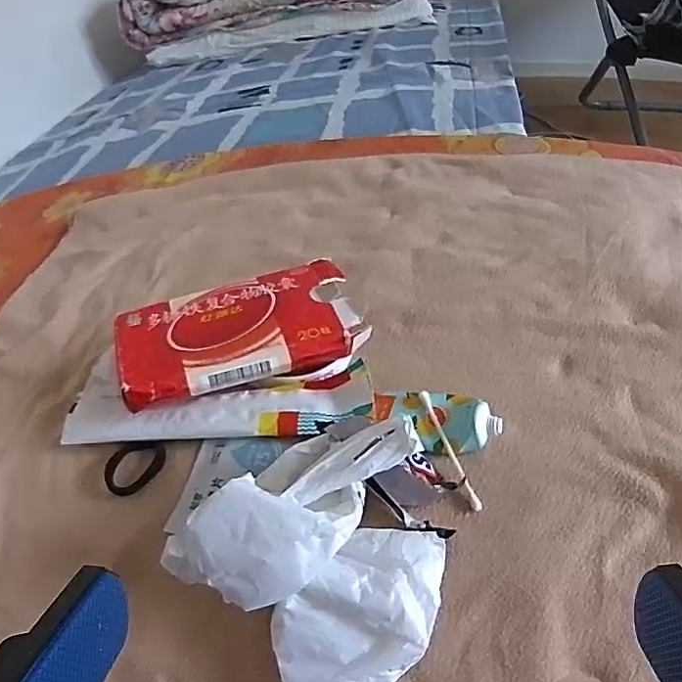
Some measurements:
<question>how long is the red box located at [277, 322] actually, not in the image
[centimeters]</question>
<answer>14.6 centimeters</answer>
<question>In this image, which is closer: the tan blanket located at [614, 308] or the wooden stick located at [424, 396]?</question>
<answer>the wooden stick</answer>
